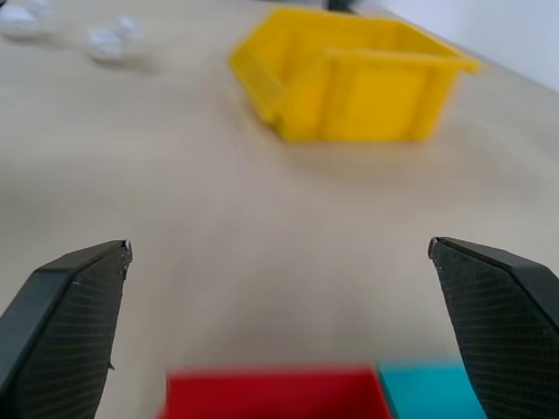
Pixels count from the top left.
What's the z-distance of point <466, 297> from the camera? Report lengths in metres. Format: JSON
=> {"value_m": 0.089}
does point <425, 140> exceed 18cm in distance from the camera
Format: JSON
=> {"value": true}
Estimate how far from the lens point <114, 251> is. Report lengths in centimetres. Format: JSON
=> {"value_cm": 9.5}
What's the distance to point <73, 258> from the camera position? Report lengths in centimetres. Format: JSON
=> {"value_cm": 8.3}
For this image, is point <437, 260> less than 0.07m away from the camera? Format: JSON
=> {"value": false}
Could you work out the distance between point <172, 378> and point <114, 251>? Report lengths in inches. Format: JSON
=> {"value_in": 2.3}
